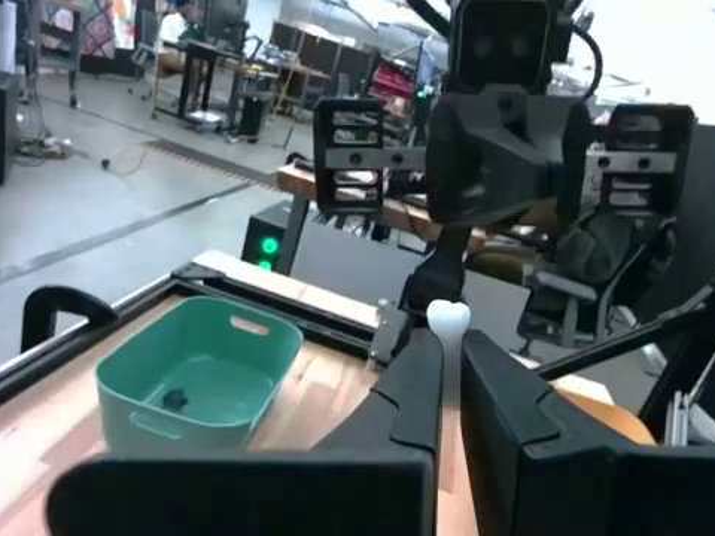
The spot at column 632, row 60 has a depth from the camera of 453.6 centimetres.
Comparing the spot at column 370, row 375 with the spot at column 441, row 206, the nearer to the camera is the spot at column 441, row 206.
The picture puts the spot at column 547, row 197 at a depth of 17.0 centimetres.
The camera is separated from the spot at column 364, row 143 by 24.8 centimetres.
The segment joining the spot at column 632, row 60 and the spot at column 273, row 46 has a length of 392.2 centimetres.
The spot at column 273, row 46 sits 574.0 centimetres from the camera.
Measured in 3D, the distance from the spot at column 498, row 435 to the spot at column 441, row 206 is 17.4 centimetres.
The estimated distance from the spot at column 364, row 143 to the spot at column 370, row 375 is 48.3 centimetres.
